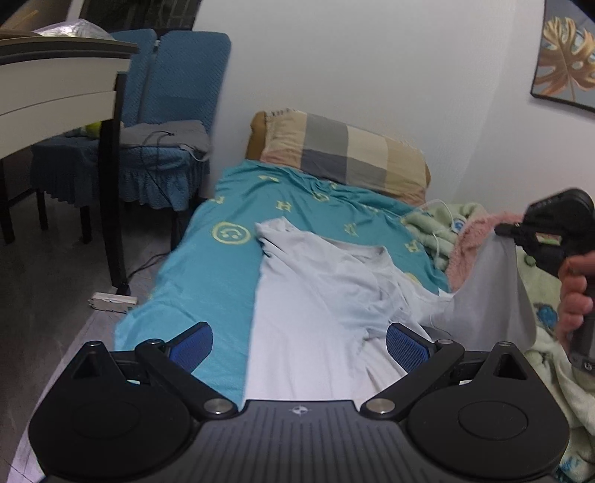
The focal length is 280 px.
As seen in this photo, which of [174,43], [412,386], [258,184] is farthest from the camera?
[174,43]

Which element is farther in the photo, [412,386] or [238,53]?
[238,53]

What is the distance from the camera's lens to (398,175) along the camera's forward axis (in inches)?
41.31

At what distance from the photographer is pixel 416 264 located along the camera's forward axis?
2.214 ft

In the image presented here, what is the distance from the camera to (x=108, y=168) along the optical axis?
1.970ft

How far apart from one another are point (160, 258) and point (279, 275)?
2.636 ft

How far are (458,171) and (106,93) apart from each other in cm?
158.7

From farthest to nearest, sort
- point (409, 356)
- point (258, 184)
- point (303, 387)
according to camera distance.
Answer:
point (258, 184) > point (303, 387) > point (409, 356)

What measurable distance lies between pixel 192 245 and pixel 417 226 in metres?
0.681

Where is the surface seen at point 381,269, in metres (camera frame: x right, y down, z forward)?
(0.164, 0.023, 0.542)

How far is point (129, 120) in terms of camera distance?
1003 mm

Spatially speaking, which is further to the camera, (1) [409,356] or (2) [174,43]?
(2) [174,43]

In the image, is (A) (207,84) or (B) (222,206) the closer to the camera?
(B) (222,206)

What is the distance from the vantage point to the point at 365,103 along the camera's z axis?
3.726ft

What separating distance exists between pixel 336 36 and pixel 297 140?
60.4 cm

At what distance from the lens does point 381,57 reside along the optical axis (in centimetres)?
101.1

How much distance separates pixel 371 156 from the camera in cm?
102.5

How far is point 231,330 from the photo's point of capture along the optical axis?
0.349 m

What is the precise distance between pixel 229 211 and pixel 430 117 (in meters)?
1.151

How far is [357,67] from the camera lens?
104.4 cm

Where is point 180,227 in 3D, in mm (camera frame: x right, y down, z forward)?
(-489, -127, 1060)

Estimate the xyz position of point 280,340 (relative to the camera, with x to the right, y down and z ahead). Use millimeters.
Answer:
(-23, 101, 329)

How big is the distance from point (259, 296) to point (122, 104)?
2.084ft
